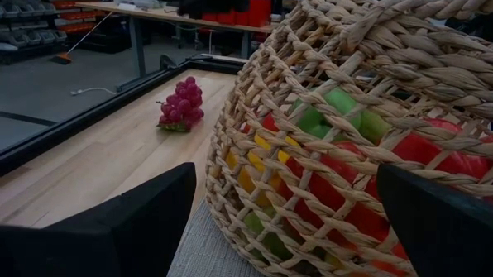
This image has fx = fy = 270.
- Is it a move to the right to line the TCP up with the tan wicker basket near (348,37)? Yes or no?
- yes
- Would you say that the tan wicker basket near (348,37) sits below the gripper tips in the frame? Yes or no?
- no
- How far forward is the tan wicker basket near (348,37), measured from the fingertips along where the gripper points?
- 1.7 in
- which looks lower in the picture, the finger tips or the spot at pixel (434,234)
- the spot at pixel (434,234)
